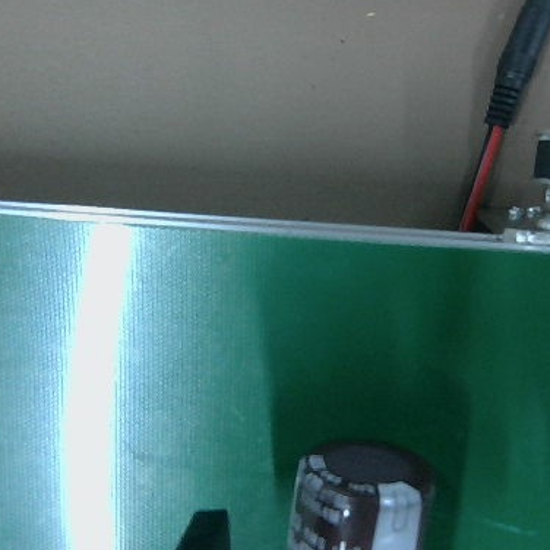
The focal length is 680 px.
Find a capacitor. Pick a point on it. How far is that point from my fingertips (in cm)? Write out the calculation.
Where the fingertips would meet: at (407, 527), depth ~ 16.0 cm
Capacitor: at (363, 496), depth ~ 14.0 cm
Ahead = object depth - fingertip depth = 14.0 - 16.0 = -2.0 cm
Right of the fingertips ~ -1.0 cm
Down from the fingertips ~ -1.4 cm
Distance = sqrt(ahead**2 + right**2 + down**2) = sqrt((-2.0)**2 + (-1.0)**2 + (-1.4)**2) = 2.6 cm
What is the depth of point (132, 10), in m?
0.21
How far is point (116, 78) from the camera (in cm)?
21.7
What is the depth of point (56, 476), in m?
0.17
